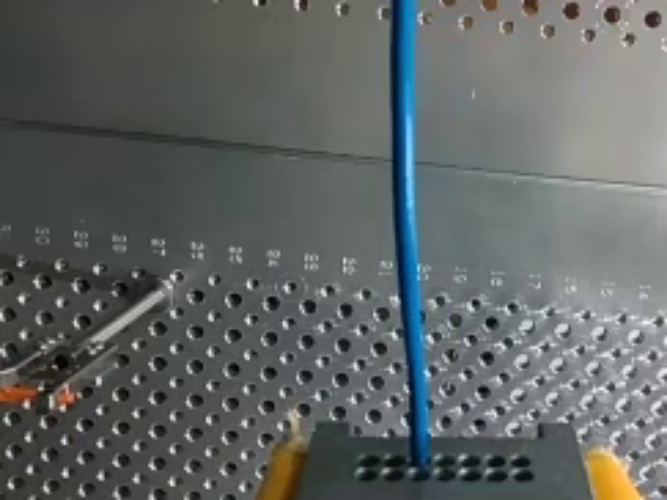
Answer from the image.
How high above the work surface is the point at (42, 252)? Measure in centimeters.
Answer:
~0.0cm
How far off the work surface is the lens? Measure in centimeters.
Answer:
~43.3cm
